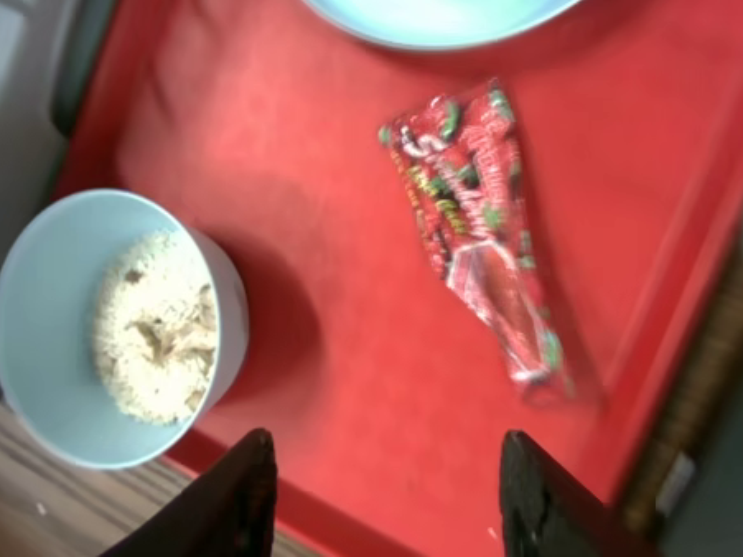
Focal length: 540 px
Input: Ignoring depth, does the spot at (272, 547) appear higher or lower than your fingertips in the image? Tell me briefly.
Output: In the image, the spot at (272, 547) appears lower than the fingertips.
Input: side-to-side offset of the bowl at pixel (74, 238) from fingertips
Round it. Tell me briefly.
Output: Maybe 15 centimetres left.
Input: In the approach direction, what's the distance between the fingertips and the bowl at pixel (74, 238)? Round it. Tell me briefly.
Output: 16 centimetres in the pointing direction.
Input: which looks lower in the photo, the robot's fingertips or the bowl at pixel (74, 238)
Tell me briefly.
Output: The robot's fingertips are lower in the photo.
